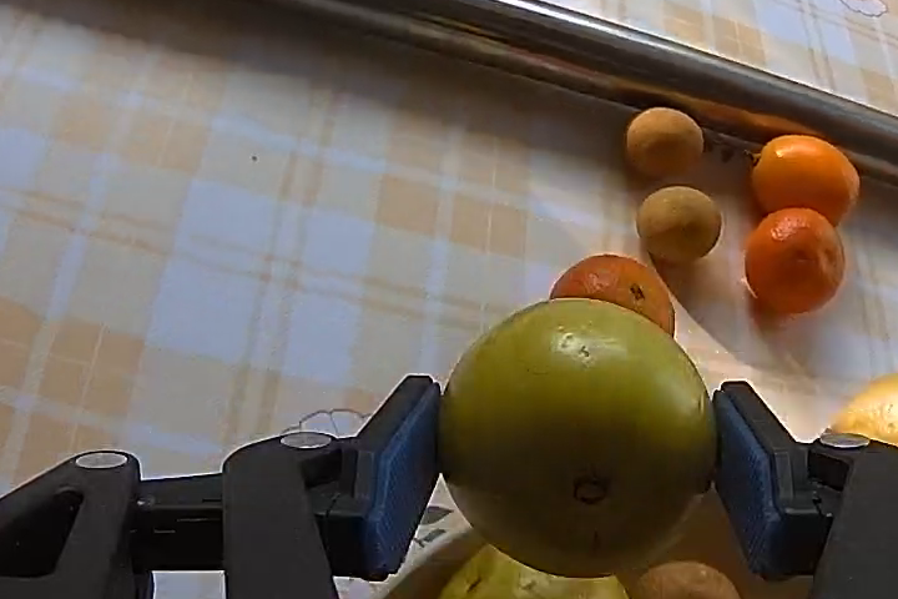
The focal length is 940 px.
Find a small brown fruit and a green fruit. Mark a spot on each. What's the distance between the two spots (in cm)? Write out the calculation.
Small brown fruit: at (675, 221), depth ~ 30.0 cm
Green fruit: at (578, 418), depth ~ 12.4 cm
Difference in the image plane ~ 3.6 cm
Depth difference = 30.0 - 12.4 = 17.6 cm
Total distance = sqrt(difference in the image plane**2 + depth difference**2) = sqrt(3.6**2 + 17.6**2) = 18.0 cm
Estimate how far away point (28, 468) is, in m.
0.195
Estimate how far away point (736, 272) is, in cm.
32.2
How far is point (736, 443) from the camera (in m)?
0.124
